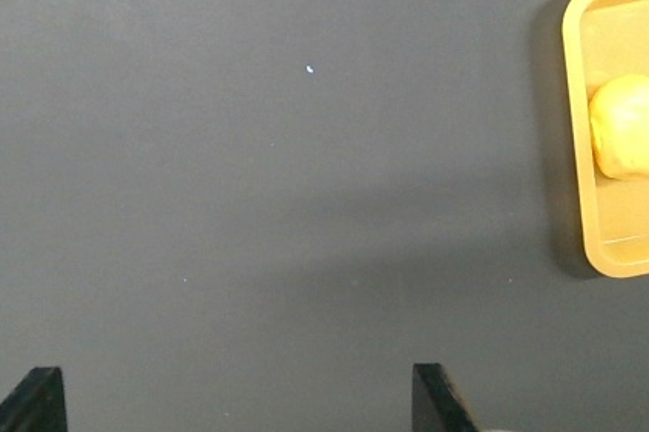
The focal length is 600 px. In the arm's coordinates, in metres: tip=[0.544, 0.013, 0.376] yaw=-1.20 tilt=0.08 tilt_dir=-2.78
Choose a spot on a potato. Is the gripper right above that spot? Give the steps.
Potato: pixel (629, 126)
Going straight down, the gripper lands at: (267, 180)
Offset right in the image ≈ 0.297 m
Offset up in the image ≈ 0.047 m
Image right, in the arm's axes = (cos(yaw), sin(yaw)) = (cos(-1.20), sin(-1.20)) = (0.362, -0.932)
Image up, in the arm's axes = (-sin(yaw), cos(yaw)) = (0.932, 0.362)
Move = offset right × image right + offset up × image up = 0.297 × (0.362, -0.932) + 0.047 × (0.932, 0.362) = (0.151, -0.260) m
New position = tip + move = (0.544, 0.013) + (0.151, -0.260) = (0.695, -0.247) m
Length of the move = √(0.151² + (-0.260)²) = 0.301 m
Lined up (within 0.02 m)? 0.301 ≥ 0.02, so no
